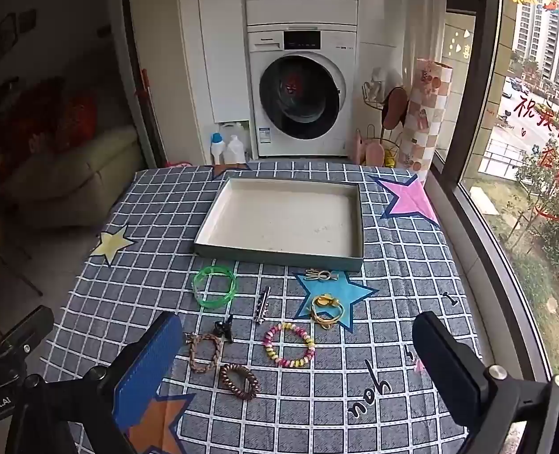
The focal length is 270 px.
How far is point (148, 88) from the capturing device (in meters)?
1.09

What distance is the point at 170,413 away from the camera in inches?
11.05

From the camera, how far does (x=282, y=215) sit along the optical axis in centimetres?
54.2

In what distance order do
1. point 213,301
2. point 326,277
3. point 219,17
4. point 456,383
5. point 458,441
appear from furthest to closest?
point 219,17 > point 326,277 > point 213,301 > point 458,441 > point 456,383

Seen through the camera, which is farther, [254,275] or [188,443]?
[254,275]

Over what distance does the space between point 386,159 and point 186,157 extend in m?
1.17

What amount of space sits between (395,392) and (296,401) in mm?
131

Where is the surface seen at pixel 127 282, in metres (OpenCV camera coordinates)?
(-0.284, 0.101, 0.444)

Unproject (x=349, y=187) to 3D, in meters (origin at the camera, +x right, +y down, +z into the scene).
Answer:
(0.147, -0.085, 0.565)

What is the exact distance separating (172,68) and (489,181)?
64.15 inches

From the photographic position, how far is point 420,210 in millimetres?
538

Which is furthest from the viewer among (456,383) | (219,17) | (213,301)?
(219,17)

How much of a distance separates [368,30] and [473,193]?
1.07 metres

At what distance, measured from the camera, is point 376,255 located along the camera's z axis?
45.5 centimetres

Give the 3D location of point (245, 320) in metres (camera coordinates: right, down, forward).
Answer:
(-0.051, 0.137, 0.386)

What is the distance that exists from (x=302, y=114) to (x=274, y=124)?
0.20 metres

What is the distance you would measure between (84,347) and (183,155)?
123.2cm

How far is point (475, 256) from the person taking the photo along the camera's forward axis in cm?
96.6

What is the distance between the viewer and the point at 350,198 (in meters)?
0.57

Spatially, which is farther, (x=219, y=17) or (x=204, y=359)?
(x=219, y=17)

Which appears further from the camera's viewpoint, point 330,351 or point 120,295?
point 120,295

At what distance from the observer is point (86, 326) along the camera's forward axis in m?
0.38

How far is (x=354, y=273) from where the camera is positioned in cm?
43.3
